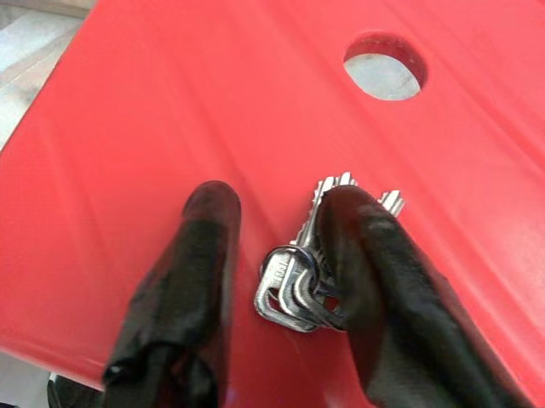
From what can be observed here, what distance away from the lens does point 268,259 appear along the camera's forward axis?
0.100m

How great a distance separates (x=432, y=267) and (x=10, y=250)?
0.113 metres

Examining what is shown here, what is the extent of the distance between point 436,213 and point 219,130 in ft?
0.257

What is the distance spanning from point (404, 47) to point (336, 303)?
4.39 inches

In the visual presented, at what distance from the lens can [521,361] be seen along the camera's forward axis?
8.7 centimetres

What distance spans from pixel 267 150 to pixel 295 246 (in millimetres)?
36

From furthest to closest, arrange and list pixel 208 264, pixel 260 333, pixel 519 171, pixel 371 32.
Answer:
pixel 371 32 > pixel 519 171 > pixel 260 333 > pixel 208 264

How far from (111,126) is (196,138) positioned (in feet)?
0.100

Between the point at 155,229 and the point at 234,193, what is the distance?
2.7 cm

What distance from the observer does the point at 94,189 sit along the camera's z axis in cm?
11.0

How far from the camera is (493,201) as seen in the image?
0.108 meters

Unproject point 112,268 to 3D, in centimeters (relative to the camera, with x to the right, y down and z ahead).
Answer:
(-4.6, 2.1, 9.9)

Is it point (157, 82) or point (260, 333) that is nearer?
point (260, 333)

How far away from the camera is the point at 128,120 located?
0.398 feet

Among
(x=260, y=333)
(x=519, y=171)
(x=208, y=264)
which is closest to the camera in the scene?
(x=208, y=264)

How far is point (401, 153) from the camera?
0.117 meters

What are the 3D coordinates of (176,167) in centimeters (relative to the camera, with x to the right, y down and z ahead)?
(-3.1, -1.0, 11.5)

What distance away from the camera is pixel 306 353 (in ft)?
0.294

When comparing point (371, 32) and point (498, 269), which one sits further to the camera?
point (371, 32)

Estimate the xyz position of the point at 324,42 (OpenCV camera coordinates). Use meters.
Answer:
(0.023, -0.063, 0.137)

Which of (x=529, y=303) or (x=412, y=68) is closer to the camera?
(x=529, y=303)

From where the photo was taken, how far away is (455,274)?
0.340 ft

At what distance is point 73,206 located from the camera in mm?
107
